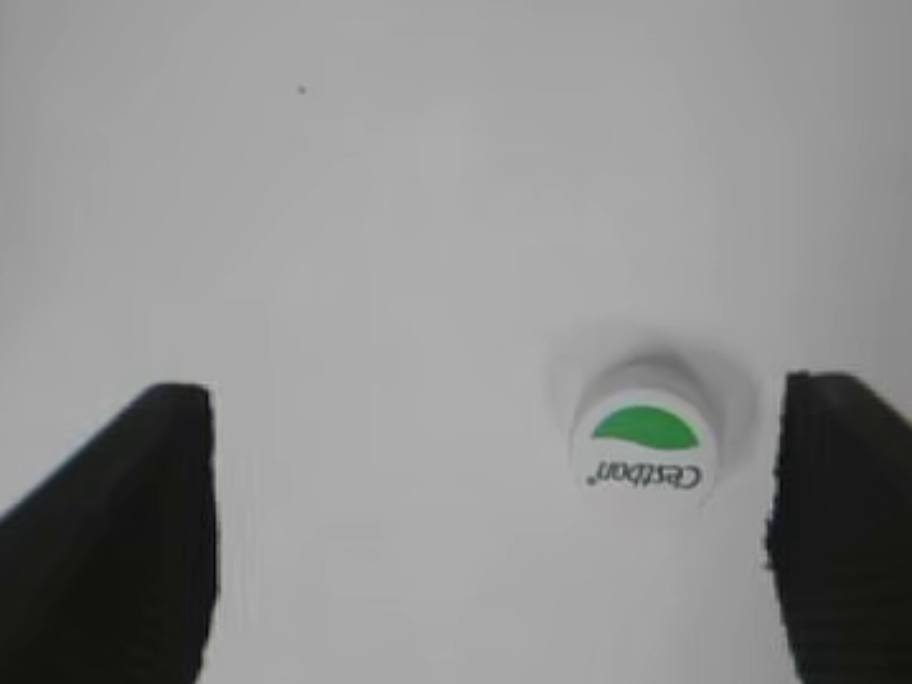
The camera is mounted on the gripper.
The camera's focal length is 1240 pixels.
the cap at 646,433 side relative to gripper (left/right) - Right
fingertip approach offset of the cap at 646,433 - 11.1 centimetres
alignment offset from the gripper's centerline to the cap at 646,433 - 3.2 centimetres right; 7.3 centimetres down
